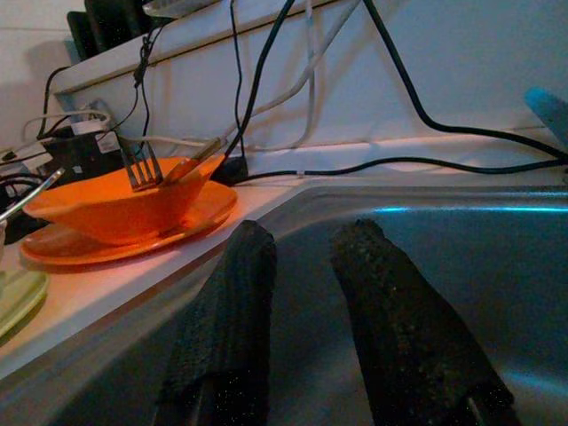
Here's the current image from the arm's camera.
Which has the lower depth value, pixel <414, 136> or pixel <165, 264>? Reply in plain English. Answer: Weighing pixel <414, 136> against pixel <165, 264> for camera distance, the nearer is pixel <165, 264>.
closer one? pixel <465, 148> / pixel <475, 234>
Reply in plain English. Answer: Between pixel <465, 148> and pixel <475, 234>, the one more in the foreground is pixel <475, 234>.
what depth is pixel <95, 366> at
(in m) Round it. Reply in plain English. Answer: In camera coordinates, pixel <95, 366> has a depth of 0.20m.
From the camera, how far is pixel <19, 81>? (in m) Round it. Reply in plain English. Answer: Relative to the camera, pixel <19, 81> sits at a depth of 0.71m.
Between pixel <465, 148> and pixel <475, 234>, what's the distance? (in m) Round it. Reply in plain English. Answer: The distance from pixel <465, 148> to pixel <475, 234> is 0.11m.
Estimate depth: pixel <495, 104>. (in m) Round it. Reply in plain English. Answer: The range from the camera to pixel <495, 104> is 0.34m.
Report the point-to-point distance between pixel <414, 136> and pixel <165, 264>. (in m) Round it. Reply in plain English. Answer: The distance from pixel <414, 136> to pixel <165, 264> is 0.29m.
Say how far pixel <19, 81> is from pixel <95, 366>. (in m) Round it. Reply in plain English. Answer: The Euclidean distance from pixel <19, 81> to pixel <95, 366> measures 0.75m.
